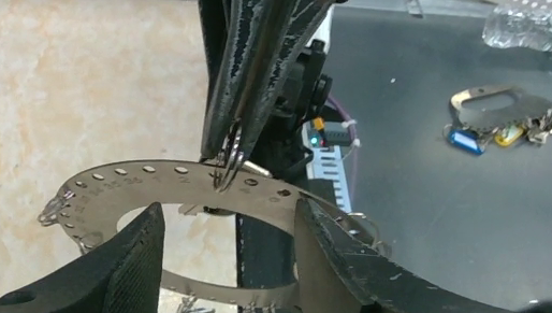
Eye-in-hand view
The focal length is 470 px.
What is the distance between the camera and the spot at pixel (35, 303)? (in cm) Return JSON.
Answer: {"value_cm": 6.4}
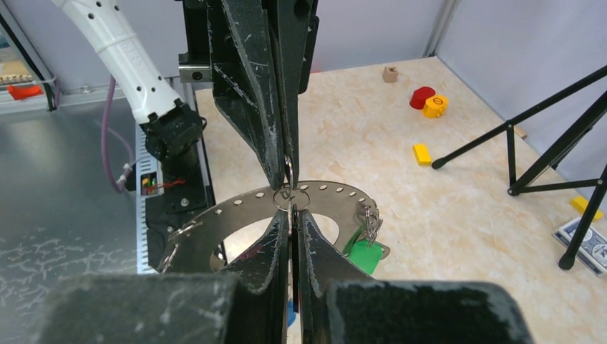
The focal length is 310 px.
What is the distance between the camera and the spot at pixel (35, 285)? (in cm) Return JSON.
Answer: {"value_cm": 44.3}
